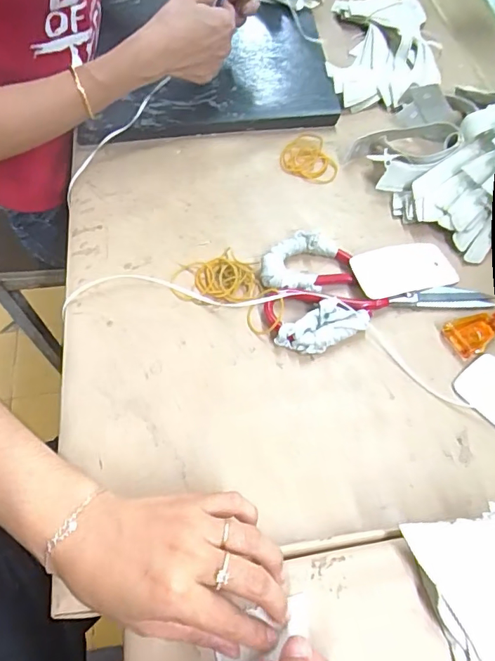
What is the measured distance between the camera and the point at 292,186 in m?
0.530

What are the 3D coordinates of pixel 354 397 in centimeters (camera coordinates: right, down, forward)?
(9.2, 5.7, 41.4)

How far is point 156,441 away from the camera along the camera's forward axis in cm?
39.5

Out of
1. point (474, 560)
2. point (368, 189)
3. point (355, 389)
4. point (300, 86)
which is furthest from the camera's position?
point (300, 86)

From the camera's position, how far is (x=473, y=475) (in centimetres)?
38.3

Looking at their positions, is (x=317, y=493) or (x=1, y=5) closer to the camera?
(x=317, y=493)

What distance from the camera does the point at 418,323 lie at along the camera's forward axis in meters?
0.447

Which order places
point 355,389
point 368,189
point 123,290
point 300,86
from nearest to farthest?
point 355,389 → point 123,290 → point 368,189 → point 300,86

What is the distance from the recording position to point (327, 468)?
1.255ft

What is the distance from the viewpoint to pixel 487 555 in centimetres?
30.5

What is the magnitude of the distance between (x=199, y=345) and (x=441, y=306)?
0.228 m

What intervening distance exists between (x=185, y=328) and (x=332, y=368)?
0.138 metres

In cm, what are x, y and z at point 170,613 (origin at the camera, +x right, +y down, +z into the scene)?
(-4.1, 15.1, 26.0)

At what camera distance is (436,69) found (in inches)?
24.46

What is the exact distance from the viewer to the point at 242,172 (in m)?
0.542

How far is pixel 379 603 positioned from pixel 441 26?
747 mm

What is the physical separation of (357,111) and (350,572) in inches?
20.11

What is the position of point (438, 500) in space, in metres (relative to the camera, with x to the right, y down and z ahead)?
(0.147, 0.131, 0.375)

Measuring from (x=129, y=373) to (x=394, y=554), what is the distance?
25.2 cm

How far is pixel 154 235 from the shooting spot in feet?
1.634

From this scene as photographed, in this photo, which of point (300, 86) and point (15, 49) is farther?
point (300, 86)

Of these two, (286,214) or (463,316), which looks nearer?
(463,316)

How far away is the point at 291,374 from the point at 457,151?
299 millimetres
